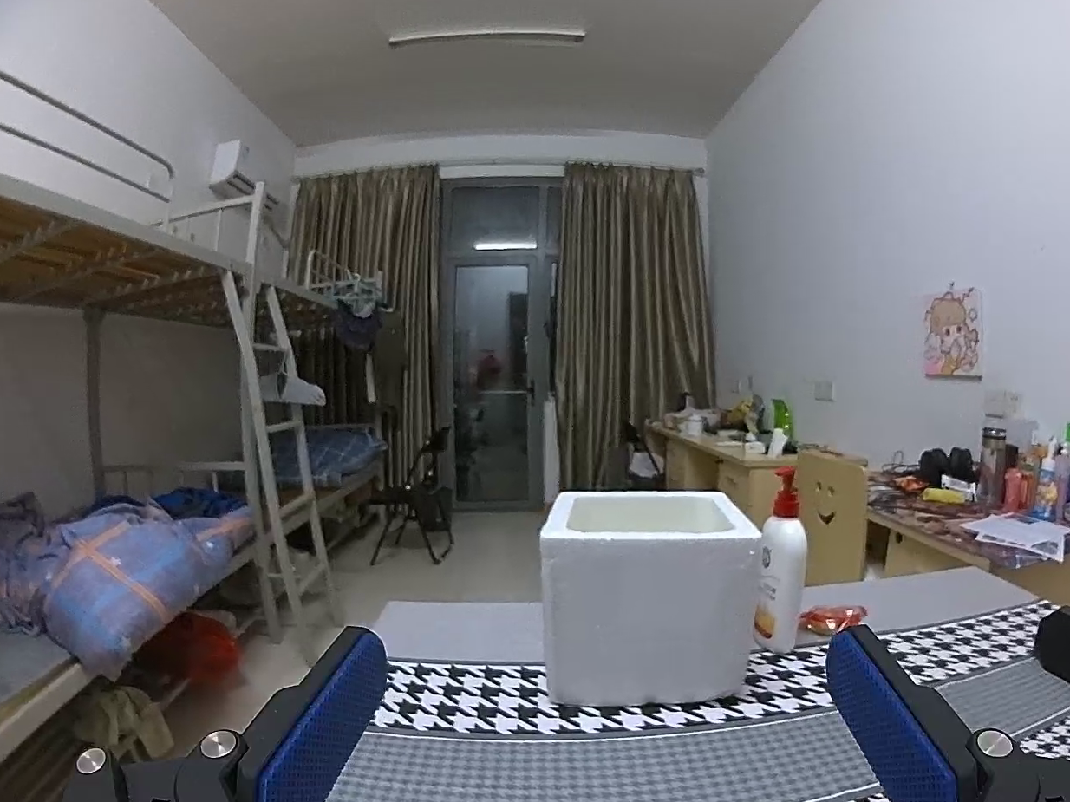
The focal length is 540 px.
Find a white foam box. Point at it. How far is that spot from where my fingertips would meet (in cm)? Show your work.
Where the fingertips would meet: pixel (603, 612), depth ~ 13.1 cm
White foam box: pixel (651, 580), depth ~ 40.9 cm
Forward = object depth - fingertip depth = 40.9 - 13.1 = 27.8 cm
Right of the fingertips ~ 3.7 cm
Down from the fingertips ~ 4.9 cm
Total distance = sqrt(forward**2 + right**2 + down**2) = sqrt(27.8**2 + 3.7**2 + 4.9**2) = 28.5 cm
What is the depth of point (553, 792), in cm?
32.5
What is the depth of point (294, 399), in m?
1.80
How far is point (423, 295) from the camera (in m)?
3.61
